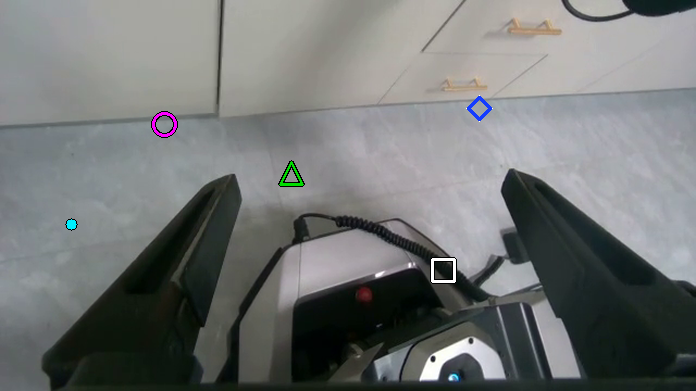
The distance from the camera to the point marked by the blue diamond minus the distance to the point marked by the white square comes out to 49.2 centimetres.
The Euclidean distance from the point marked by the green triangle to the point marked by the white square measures 42.8 centimetres.
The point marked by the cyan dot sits 68.7 centimetres from the camera.
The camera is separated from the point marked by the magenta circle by 78.0 centimetres.
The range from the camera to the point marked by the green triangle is 88.0 centimetres.
